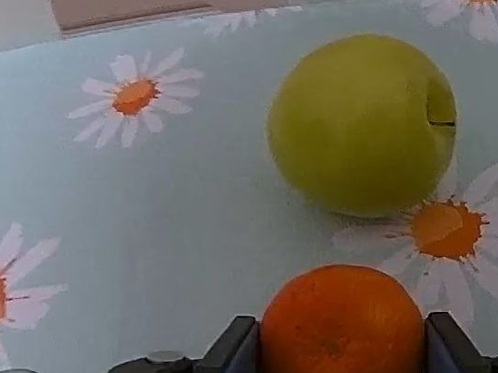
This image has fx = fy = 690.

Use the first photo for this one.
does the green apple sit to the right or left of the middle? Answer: right
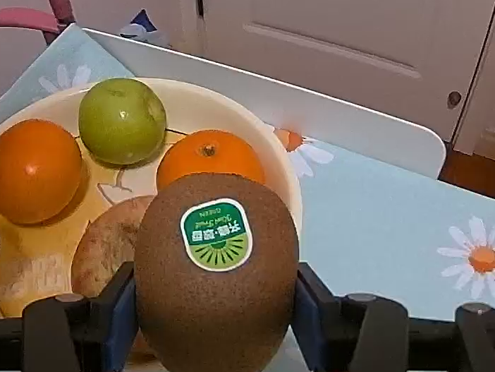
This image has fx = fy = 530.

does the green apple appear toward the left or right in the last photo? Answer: left
